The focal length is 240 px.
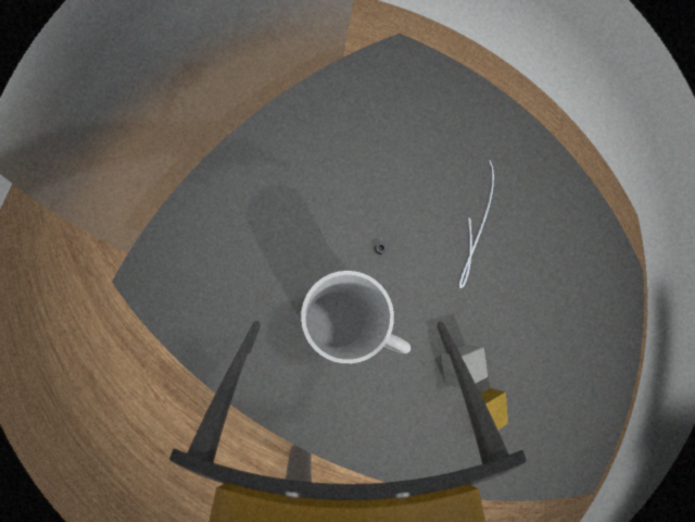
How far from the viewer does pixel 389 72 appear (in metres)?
0.430

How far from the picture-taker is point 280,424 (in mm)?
229

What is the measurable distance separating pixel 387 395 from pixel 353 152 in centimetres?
34.2

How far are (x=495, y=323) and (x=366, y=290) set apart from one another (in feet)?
0.764

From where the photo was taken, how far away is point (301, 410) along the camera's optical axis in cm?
23.8

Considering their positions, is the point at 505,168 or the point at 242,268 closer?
the point at 242,268

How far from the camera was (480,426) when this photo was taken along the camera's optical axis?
0.229ft

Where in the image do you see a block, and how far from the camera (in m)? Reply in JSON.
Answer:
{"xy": [496, 406], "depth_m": 0.235}

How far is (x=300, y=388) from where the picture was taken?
245 millimetres

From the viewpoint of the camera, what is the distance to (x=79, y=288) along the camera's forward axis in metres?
0.738

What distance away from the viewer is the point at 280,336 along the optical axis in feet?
0.849

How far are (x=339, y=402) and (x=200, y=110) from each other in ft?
2.092

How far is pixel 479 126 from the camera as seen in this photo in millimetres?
421

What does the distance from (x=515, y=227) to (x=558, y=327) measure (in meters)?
0.218

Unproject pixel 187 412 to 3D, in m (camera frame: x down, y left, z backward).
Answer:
(0.661, 0.699, -0.726)

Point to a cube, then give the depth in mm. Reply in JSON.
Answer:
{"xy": [472, 362], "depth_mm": 239}

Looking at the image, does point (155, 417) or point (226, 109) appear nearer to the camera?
point (226, 109)

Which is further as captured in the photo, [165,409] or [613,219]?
[165,409]

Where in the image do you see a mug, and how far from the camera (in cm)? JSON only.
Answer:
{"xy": [349, 318], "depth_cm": 27.2}

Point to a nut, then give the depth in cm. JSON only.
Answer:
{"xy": [380, 245], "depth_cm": 30.1}

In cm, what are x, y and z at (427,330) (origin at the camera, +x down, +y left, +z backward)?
(8.8, -10.2, -28.5)
